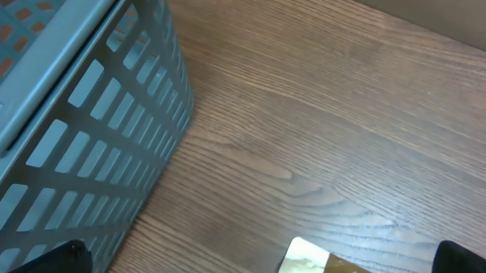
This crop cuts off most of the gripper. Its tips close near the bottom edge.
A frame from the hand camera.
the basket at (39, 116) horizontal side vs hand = left
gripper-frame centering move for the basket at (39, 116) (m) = left 0.097 and up 0.022
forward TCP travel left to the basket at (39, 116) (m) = 0.062
